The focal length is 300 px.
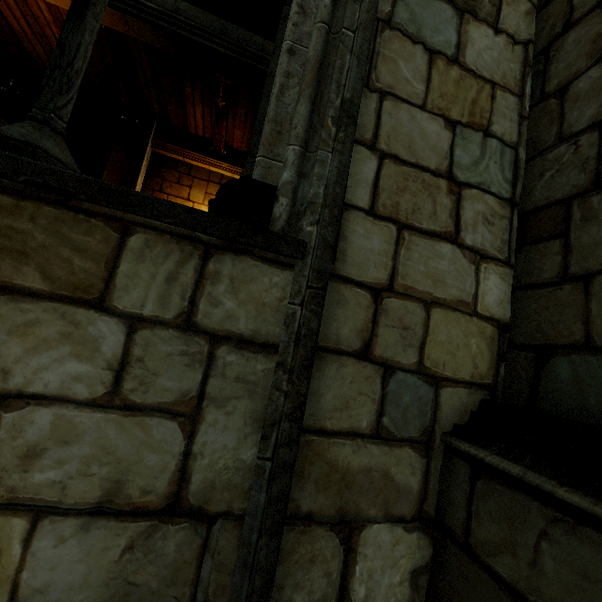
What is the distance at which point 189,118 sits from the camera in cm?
741

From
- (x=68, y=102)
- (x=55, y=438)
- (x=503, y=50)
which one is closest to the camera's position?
(x=55, y=438)

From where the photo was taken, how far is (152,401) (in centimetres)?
114

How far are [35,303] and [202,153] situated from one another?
8048mm

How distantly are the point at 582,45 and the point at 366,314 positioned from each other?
1913 millimetres

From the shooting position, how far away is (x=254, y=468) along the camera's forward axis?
48.3 inches

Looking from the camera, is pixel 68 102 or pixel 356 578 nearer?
pixel 356 578

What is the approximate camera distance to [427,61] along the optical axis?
66.7 inches

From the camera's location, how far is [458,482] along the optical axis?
137 cm

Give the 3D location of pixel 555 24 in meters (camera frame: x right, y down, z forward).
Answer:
(1.54, -1.67, 1.82)

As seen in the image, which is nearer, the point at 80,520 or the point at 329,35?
the point at 80,520

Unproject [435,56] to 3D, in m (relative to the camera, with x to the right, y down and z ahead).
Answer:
(0.76, -1.38, 1.71)

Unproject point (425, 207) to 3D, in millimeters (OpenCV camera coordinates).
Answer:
(657, -493, 1587)

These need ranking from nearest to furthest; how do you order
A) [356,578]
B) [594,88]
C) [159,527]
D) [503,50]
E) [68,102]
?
[159,527] < [356,578] < [68,102] < [594,88] < [503,50]

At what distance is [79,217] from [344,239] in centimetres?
108

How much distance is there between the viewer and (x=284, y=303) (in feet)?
4.33

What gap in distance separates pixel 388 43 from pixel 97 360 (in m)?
2.07

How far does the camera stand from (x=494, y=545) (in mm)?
1161

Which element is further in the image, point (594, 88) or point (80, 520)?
point (594, 88)

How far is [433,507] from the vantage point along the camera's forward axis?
4.76 feet

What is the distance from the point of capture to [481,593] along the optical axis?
1.17 meters

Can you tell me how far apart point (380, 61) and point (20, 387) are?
2.15 metres

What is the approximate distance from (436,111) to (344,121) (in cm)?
63
